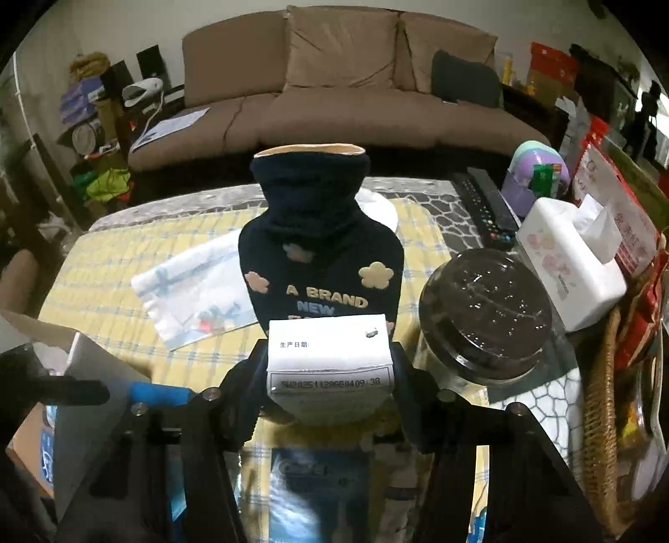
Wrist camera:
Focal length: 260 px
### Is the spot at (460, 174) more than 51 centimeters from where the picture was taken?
No

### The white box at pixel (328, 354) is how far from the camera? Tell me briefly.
Close to 10.8 centimeters.

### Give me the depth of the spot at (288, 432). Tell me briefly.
Looks like 19.1 centimeters.

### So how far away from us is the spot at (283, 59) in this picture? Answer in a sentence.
The depth is 91.1 centimeters.

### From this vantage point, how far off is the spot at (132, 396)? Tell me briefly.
Around 17.2 centimeters.

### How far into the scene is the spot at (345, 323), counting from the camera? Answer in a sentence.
The camera is 11.7 centimeters from the spot at (345, 323).

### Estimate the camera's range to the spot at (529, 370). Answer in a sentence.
It's roughly 9.9 centimeters from the lens.

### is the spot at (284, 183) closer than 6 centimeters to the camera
No

